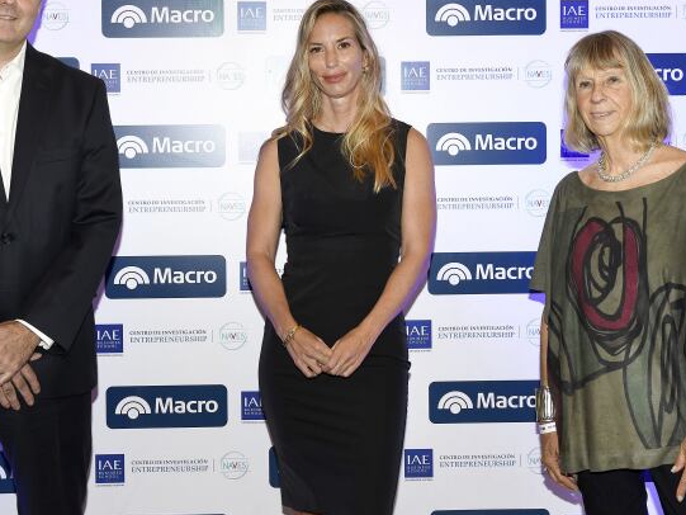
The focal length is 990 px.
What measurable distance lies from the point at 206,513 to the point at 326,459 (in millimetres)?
1152

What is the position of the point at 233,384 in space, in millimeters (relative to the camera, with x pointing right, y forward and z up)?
(-428, 3907, -499)

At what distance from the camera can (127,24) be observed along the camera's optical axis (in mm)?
3803

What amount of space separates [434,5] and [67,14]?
4.67ft

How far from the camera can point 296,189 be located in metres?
3.03

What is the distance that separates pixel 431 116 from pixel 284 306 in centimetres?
127

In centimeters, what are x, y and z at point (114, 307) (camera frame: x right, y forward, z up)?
(-89, 386, -19)

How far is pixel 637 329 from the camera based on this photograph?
2399mm

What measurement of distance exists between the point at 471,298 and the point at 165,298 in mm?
1197

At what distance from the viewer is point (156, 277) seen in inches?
152

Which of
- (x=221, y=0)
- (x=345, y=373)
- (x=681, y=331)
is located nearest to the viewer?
(x=681, y=331)

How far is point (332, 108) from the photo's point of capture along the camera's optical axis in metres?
3.10

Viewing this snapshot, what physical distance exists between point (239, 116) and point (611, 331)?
193cm

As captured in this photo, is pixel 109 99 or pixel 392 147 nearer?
pixel 392 147

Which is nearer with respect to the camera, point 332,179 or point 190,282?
point 332,179

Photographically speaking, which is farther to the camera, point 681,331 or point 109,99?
point 109,99

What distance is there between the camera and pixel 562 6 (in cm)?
388

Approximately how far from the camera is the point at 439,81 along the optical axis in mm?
3893

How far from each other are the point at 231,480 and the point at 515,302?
1319 millimetres

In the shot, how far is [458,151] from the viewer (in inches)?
154

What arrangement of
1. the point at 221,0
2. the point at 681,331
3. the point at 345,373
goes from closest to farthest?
the point at 681,331 → the point at 345,373 → the point at 221,0

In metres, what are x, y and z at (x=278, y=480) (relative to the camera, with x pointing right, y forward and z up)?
(-0.26, 3.94, -0.88)

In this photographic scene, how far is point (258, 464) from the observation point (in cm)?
394
